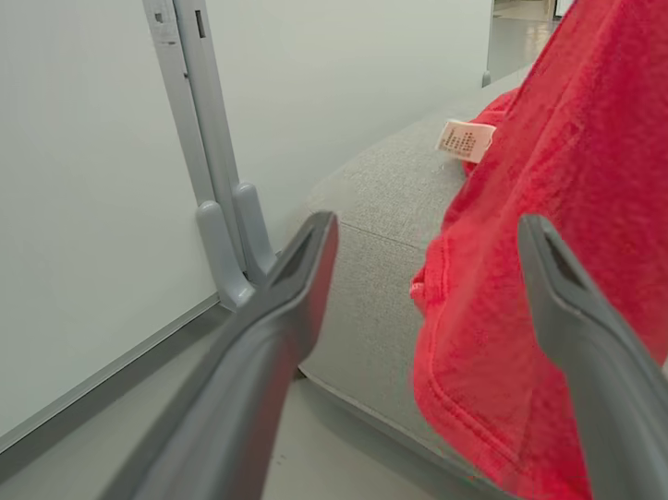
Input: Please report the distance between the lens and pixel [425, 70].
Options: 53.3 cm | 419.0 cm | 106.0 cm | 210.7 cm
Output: 106.0 cm
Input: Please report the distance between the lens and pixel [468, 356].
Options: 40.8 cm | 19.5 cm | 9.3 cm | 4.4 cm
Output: 19.5 cm
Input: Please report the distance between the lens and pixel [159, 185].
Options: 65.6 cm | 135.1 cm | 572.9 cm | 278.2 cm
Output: 65.6 cm
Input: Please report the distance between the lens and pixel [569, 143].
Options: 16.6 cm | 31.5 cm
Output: 16.6 cm
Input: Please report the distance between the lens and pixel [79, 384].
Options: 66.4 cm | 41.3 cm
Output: 66.4 cm
